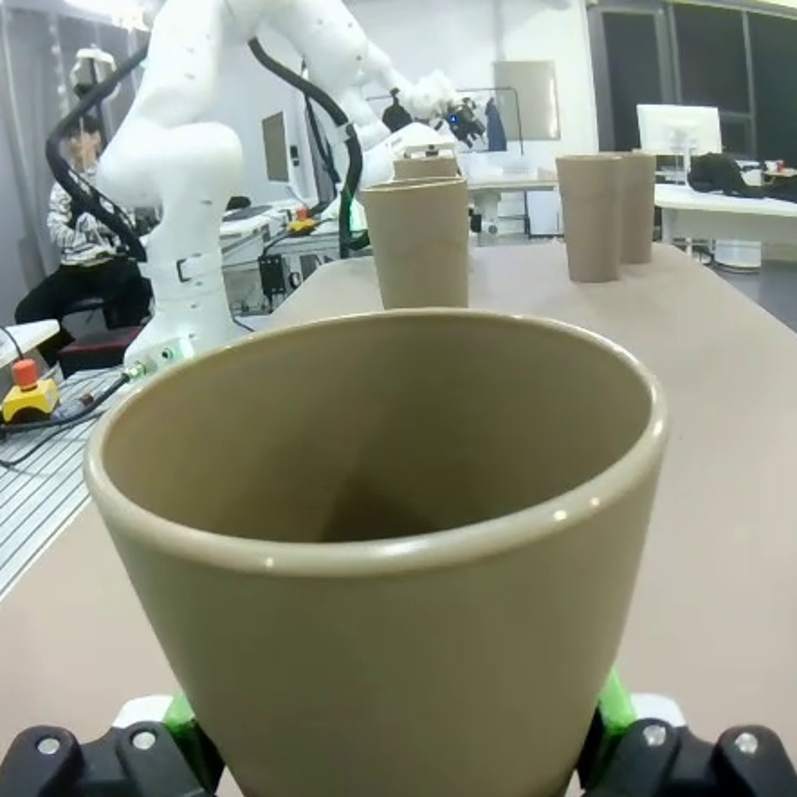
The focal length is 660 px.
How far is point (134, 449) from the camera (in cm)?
9.1
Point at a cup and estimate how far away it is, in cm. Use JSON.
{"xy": [419, 217], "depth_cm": 47.6}
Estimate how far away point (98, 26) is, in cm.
438.5
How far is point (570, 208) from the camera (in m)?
0.751
